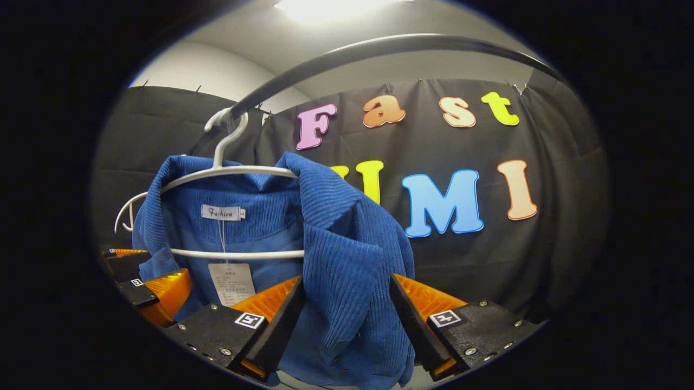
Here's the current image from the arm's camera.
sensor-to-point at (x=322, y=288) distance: 10.9 centimeters
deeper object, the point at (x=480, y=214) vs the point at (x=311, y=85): The point at (x=311, y=85)
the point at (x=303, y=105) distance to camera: 101.1 centimeters
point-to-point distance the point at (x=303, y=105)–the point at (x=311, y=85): 176.6 centimeters
